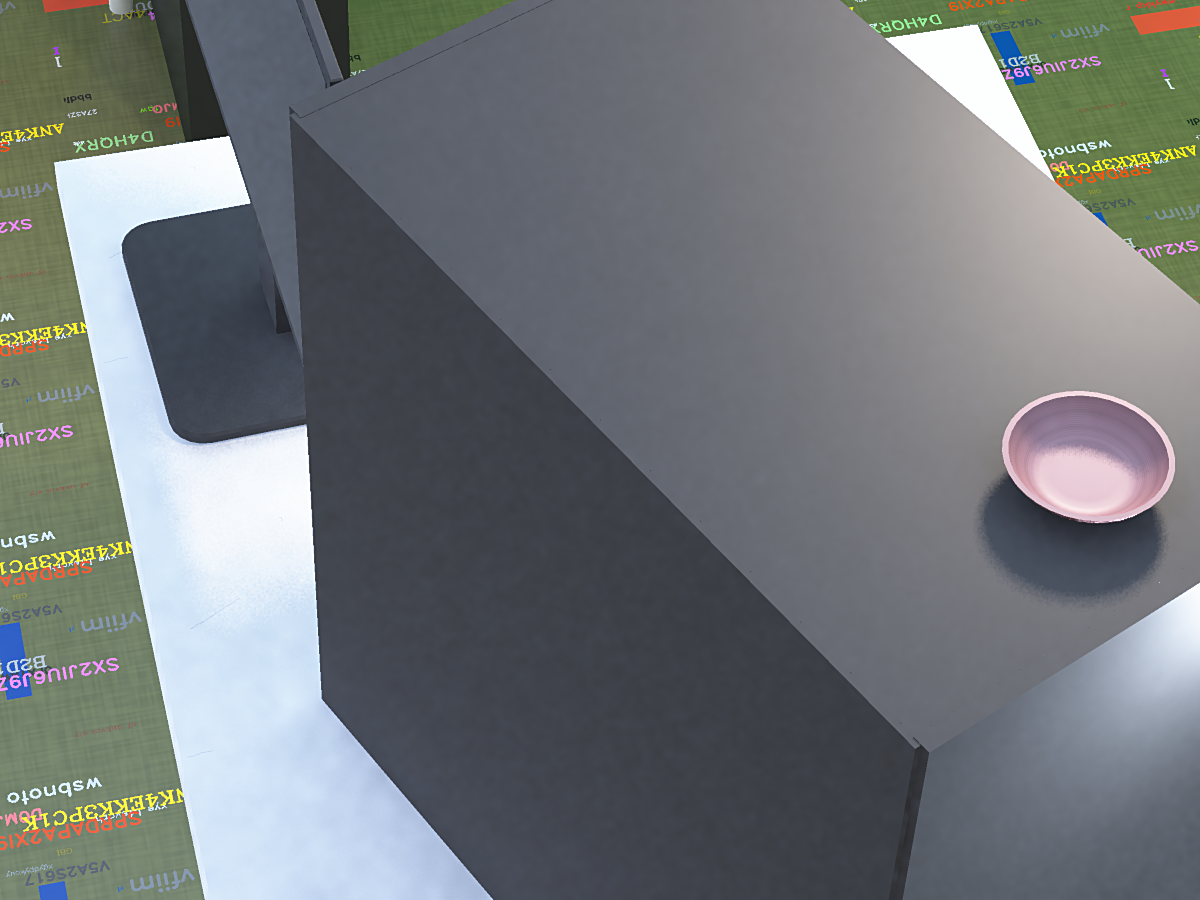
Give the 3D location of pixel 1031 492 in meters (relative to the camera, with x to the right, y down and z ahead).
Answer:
(0.207, 0.020, 1.549)

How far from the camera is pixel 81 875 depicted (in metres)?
3.000

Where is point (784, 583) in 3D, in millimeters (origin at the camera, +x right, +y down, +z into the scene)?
(87, 63, 1523)

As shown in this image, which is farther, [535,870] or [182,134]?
[182,134]

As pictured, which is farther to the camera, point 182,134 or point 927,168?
point 182,134

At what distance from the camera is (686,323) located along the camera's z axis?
5.357 feet

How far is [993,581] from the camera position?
1.528m

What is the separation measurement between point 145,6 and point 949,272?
2298 millimetres

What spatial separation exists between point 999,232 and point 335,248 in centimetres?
35.9

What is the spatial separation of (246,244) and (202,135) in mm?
1221

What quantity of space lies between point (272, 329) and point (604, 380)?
75.1 centimetres

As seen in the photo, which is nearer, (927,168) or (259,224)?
(927,168)

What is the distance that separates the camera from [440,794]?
2007 millimetres

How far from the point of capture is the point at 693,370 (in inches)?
63.45

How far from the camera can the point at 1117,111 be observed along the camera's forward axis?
12.257ft

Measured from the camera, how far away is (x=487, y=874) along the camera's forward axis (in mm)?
2002

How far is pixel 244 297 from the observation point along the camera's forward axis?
2.337 m
